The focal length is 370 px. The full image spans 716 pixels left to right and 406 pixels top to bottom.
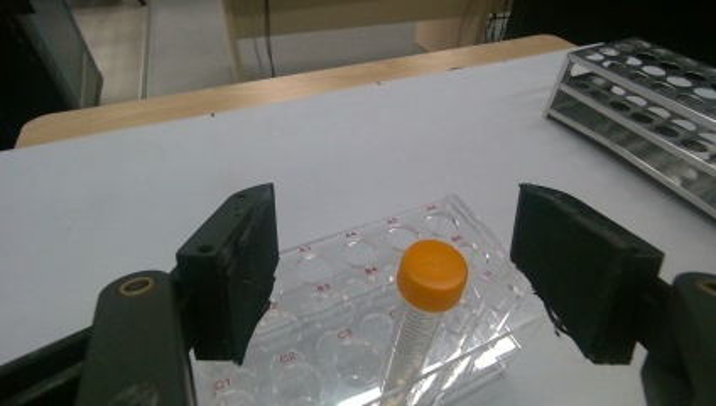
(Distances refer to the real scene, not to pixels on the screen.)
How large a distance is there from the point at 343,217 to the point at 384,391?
16.7 centimetres

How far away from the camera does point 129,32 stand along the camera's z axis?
91.90 inches

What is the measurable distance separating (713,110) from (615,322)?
1.081ft

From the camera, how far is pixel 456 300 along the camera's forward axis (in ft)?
0.368

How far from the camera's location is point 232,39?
4.759 feet

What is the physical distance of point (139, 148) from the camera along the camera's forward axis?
0.347 metres

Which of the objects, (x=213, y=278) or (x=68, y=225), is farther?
(x=68, y=225)

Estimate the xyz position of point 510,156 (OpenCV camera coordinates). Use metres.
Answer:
(0.149, -0.046, 0.355)

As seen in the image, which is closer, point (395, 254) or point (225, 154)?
point (395, 254)

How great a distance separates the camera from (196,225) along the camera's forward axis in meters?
0.280

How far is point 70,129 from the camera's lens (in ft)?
1.315

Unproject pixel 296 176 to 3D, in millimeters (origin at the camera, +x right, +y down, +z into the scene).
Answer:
(-54, -24, 325)

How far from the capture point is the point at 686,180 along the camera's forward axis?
1.009ft

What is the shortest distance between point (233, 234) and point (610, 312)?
0.251 feet

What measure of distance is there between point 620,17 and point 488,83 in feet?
2.630

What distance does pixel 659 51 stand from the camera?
36.7cm

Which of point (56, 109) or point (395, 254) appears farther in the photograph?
point (56, 109)
